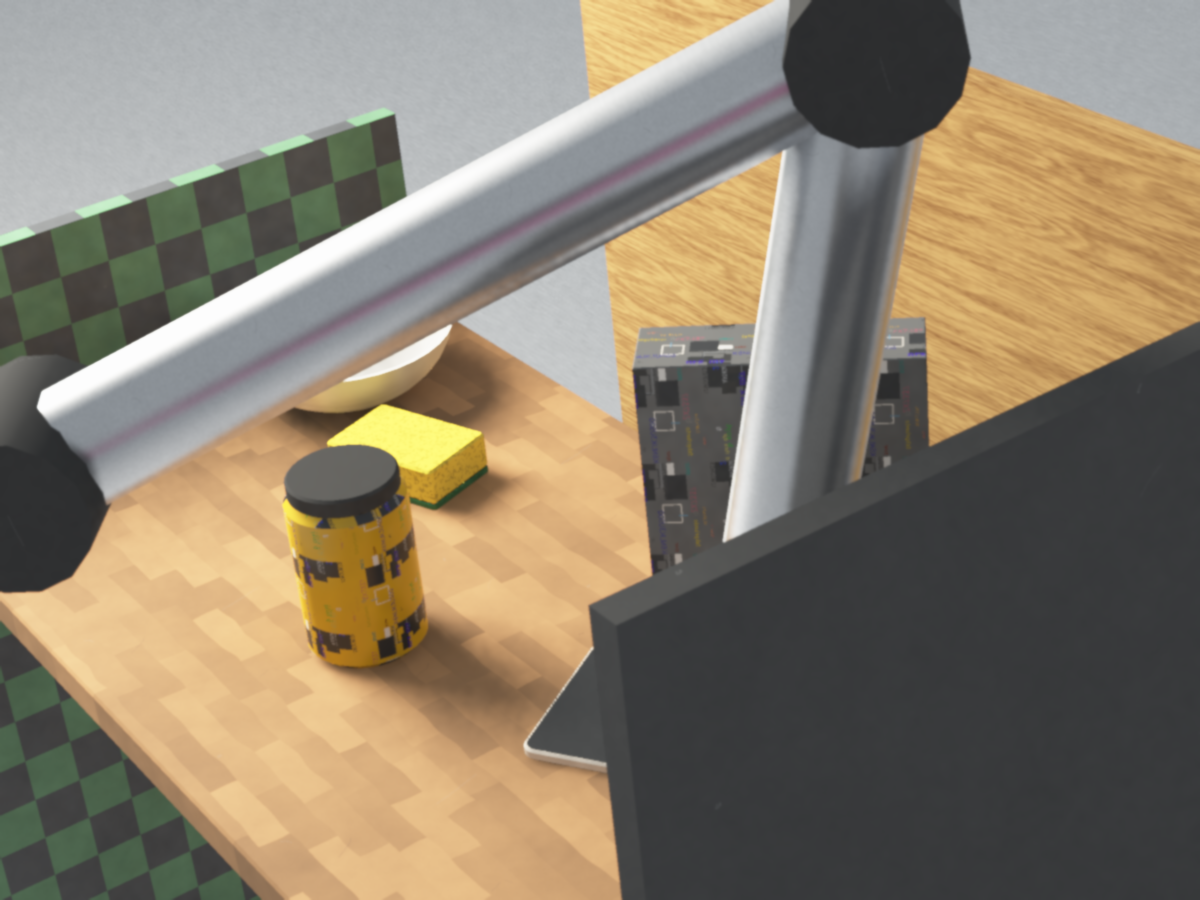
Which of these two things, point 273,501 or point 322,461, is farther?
point 273,501

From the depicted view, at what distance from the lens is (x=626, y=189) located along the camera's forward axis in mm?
1137

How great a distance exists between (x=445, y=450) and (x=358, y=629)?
0.832 ft

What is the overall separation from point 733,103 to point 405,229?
167 mm

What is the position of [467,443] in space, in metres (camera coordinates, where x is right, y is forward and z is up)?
(-0.106, 1.935, 0.005)

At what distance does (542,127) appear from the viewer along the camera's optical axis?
1.157m

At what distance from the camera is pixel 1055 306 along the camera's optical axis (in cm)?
186.8

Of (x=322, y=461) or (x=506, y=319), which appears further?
(x=506, y=319)

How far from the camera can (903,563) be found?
106.6cm

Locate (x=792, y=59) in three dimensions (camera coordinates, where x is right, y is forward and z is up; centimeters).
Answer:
(8.8, 110.7, 17.9)

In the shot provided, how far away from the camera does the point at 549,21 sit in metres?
5.280

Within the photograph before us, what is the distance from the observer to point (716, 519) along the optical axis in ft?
4.920

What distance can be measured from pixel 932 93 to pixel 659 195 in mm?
136

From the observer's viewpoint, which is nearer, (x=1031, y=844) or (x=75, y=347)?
(x=1031, y=844)

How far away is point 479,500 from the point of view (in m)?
1.928

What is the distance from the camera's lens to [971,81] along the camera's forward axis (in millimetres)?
1856

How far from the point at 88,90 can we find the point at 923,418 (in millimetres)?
4010
